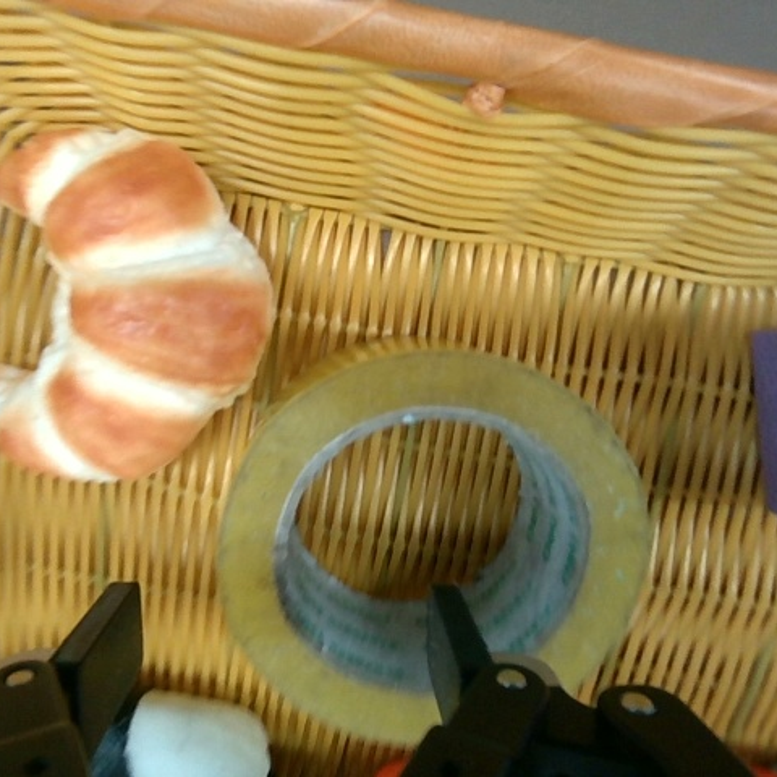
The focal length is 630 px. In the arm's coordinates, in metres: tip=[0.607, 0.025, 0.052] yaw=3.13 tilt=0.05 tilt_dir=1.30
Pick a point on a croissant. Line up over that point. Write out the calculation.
Croissant: pixel (164, 298)
Where the gripper would land: (284, 623)
Offset right in the image: about -0.028 m
Offset up in the image: about 0.087 m
Image right, in the arm's axes = (cos(yaw), sin(yaw)) = (cos(3.13), sin(3.13)) = (-1.000, 0.012)
Image up, in the arm's axes = (-sin(yaw), cos(yaw)) = (-0.012, -1.000)
Move = offset right * image right + offset up * image up = -0.028 * (-1.000, 0.012) + 0.087 * (-0.012, -1.000) = (0.027, -0.087) m
Goal = tip + move = (0.607, 0.025) + (0.027, -0.087) = (0.634, -0.062) m
Distance to move = sqrt(0.027^2 + (-0.087)^2) = 0.091 m
Lined up before moving (within 0.02 m)? 0.091 >= 0.02, so no
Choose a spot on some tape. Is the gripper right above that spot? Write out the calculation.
Tape: pixel (340, 648)
Where the gripper would land: (284, 623)
Offset right in the image: about 0.015 m
Offset up in the image: about -0.014 m
Image right, in the arm's axes = (cos(yaw), sin(yaw)) = (cos(3.13), sin(3.13)) = (-1.000, 0.012)
Image up, in the arm's axes = (-sin(yaw), cos(yaw)) = (-0.012, -1.000)
Move = offset right * image right + offset up * image up = 0.015 * (-1.000, 0.012) + (-0.014) * (-0.012, -1.000) = (-0.015, 0.014) m
Goal = tip + move = (0.607, 0.025) + (-0.015, 0.014) = (0.592, 0.039) m
Distance to move = sqrt((-0.015)^2 + 0.014^2) = 0.021 m
Lined up (within 0.02 m)? 0.021 >= 0.02, so no
